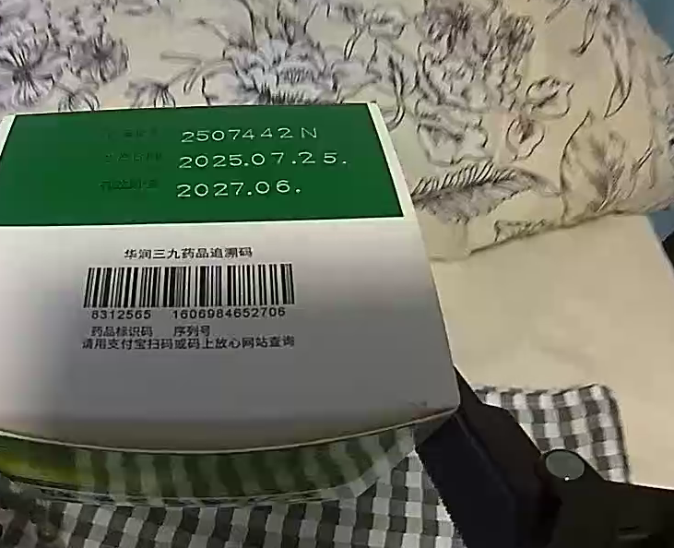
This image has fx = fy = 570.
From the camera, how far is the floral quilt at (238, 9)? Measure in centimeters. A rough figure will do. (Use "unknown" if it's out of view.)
Around 45 centimeters.
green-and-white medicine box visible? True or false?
True.
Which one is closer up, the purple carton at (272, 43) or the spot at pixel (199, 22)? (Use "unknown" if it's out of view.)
unknown
